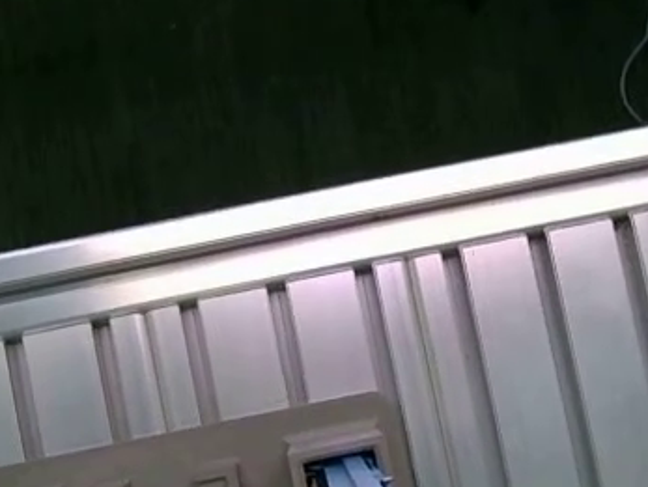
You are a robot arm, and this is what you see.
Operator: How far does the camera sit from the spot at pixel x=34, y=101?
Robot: 118.0 cm.
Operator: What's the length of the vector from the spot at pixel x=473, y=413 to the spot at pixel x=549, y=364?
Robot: 4.1 cm.
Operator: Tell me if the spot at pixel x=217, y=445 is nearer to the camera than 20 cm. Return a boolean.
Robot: False
